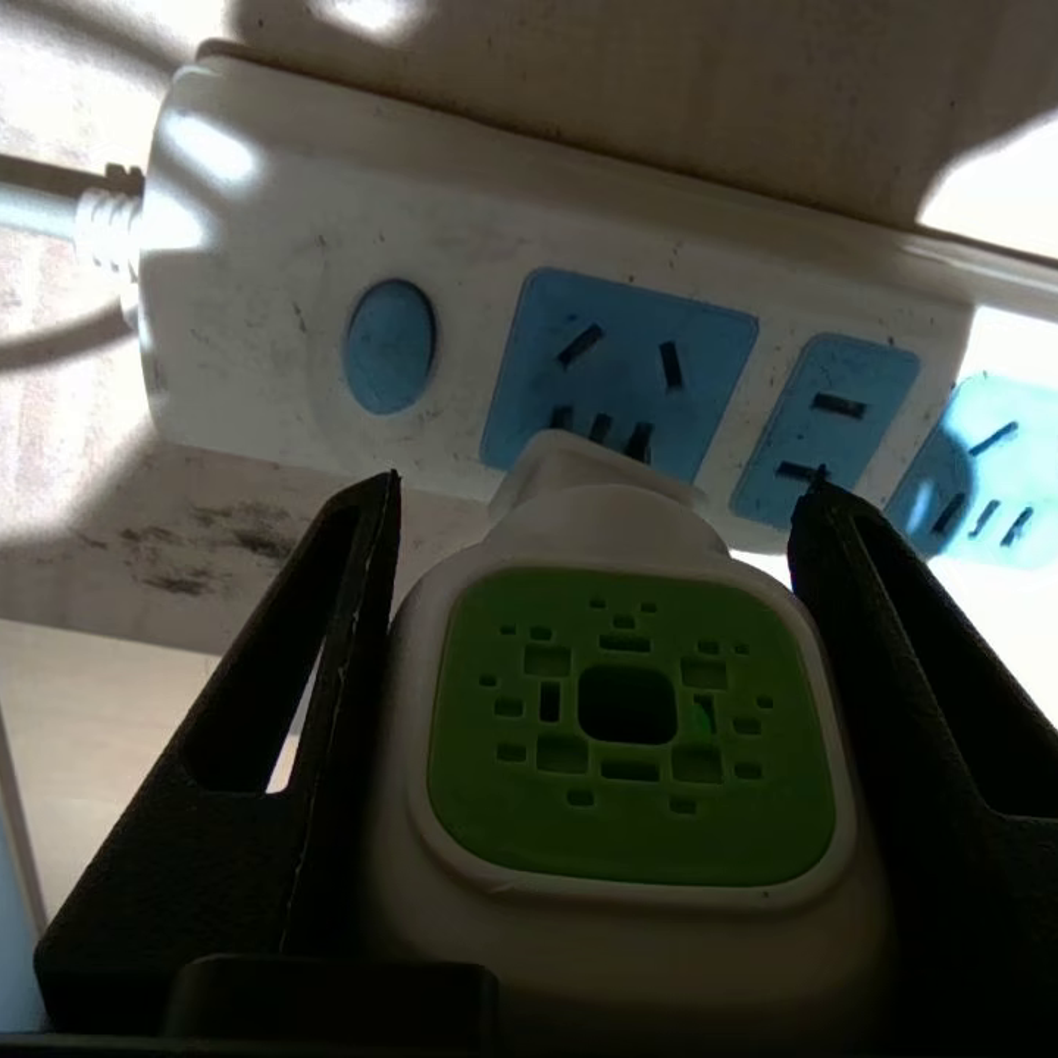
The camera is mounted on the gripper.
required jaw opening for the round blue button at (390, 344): 0.014 m
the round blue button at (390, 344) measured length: 0.021 m
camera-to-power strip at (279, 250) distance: 0.138 m
